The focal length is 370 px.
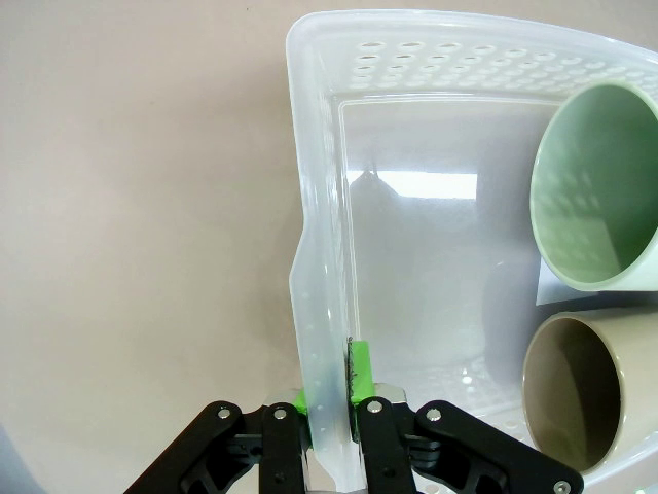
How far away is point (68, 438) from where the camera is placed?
24.7cm

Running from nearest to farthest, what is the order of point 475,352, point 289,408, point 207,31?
point 289,408, point 207,31, point 475,352

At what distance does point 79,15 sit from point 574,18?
0.288 meters

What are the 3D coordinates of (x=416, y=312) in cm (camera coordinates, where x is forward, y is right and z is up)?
(19.7, 4.8, -3.3)

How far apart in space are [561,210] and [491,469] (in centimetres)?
14.3

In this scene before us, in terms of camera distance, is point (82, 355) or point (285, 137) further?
point (82, 355)

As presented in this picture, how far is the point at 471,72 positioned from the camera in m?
0.137

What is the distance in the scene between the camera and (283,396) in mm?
123

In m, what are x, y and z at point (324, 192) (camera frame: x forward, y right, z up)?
(0.109, -0.001, 0.017)

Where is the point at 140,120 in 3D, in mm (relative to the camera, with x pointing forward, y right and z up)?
(173, -100, 70)

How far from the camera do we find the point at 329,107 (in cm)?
16.5

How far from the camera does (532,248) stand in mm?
186

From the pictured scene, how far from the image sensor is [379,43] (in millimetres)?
109

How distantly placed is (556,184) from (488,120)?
49 millimetres

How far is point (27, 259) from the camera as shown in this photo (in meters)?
0.199

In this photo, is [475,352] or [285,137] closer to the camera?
[285,137]

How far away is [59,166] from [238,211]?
12.1 cm

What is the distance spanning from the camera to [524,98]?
6.42 inches

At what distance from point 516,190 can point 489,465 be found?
0.143 m

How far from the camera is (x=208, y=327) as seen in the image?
0.674 feet

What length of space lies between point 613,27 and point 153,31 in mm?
266

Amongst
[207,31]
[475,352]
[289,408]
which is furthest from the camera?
[475,352]

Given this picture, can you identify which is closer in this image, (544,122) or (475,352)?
(544,122)
